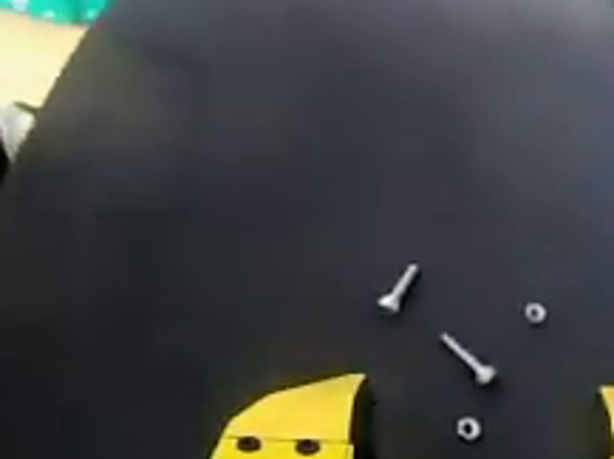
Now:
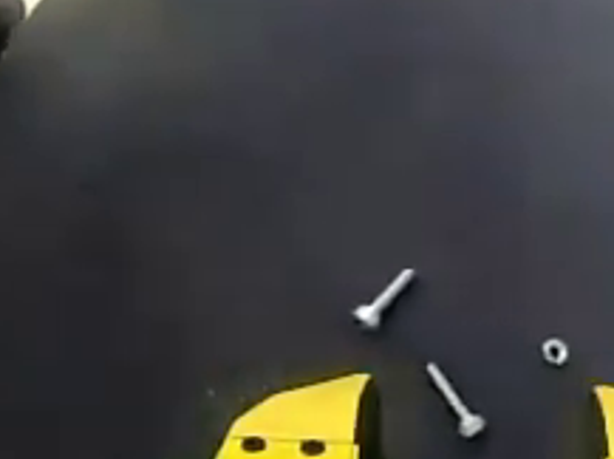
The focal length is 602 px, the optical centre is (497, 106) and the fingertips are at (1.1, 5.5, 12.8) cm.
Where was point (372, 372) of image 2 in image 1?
[367, 371]
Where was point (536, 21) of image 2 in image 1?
[468, 69]
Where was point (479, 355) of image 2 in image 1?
[478, 325]
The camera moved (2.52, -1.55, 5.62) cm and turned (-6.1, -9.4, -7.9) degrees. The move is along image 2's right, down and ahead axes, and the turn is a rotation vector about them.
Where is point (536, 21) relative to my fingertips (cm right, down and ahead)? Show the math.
In image 1: (468, 69)
Lens distortion: small
Corrected for the turn = (468, 69) rotated by (6.1, 9.4, 7.9) degrees = (577, 7)
Shift in x = 577 - 536 = 41 px
Pixels from centre = 577 - 497 = 80 px
Depth = (focal length * move right - pixels from centre * move ahead) / shift = (602 * 2.52 - 80 * 5.62) / 41 = (1517.04 - 449.6) / 41 = 1067.44 / 41 = 26.0 cm
Right of the camera = (x - centre x) * depth / focal length = (536 - 497) * 26.0 / 602 = 1.7 cm
Down from the camera = (y - centre y) * depth / focal length = (21 - 106) * 26.0 / 602 = -3.7 cm
Offset = (right, down, depth) - fingertips = (1.7, -3.7, 26.0) - (1.1, 5.5, 12.8) = (0.6, -9.2, 13.2) cm
Is that point where the fingertips would close? no
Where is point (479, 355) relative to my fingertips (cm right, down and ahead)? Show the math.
In image 1: (478, 325)
Lens distortion: significant, but it mostly cancels in the depth
Corrected for the turn = (478, 325) rotated by (6.1, 9.4, 7.9) degrees = (551, 258)
Shift in y = 258 - 355 = -97 px
Pixels from centre = 258 - 106 = 152 px
Depth = (focal length * move down - pixels from centre * move ahead) / shift = (602 * (-1.55) - 152 * 5.62) / (-97) = (-933.1 - 854.24) / (-97) = -1787.34 / (-97) = 18.4 cm
Right of the camera ~ -0.6 cm
Down from the camera ~ 8.2 cm
Offset = (right, down, depth) - fingertips = (-0.6, 8.2, 18.4) - (1.1, 5.5, 12.8) = (-1.7, 2.7, 5.6) cm
Is that point where the fingertips would close? no
